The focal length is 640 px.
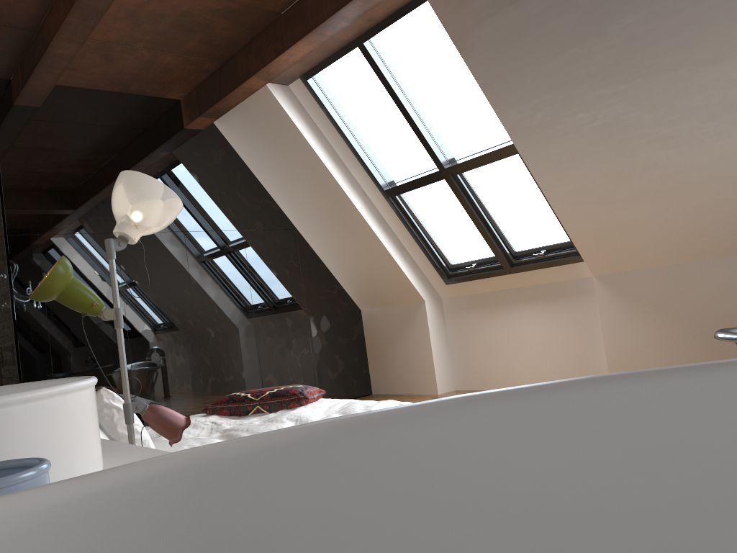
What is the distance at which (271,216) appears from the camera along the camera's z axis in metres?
7.01

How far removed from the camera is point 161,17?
482 cm

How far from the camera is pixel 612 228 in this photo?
486 centimetres

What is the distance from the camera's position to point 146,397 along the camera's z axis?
19.3ft

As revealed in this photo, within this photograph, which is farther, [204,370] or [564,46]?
[204,370]

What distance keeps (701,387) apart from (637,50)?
421 centimetres

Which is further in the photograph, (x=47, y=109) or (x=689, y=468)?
(x=47, y=109)

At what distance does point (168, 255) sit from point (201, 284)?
0.43 meters

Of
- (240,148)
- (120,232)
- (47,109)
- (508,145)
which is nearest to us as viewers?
(120,232)

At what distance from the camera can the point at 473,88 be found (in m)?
5.01

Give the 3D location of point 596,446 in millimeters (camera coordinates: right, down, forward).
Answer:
(75, 56, 211)

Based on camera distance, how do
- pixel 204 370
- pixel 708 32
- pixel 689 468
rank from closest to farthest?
pixel 689 468
pixel 708 32
pixel 204 370

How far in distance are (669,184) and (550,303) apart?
183cm

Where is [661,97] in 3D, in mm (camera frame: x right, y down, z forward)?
(1828, -1117, 3988)

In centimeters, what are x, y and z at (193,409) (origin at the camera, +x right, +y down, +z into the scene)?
(-169, 128, 616)

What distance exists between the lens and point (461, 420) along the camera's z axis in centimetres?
21

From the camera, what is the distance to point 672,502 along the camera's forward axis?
207 mm

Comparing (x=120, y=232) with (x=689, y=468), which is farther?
(x=120, y=232)

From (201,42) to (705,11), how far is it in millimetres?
3748

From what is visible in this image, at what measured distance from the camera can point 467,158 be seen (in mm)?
5487

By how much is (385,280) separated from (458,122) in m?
2.17

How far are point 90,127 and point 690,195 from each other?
16.6 ft

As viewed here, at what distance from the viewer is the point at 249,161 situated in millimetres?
6833
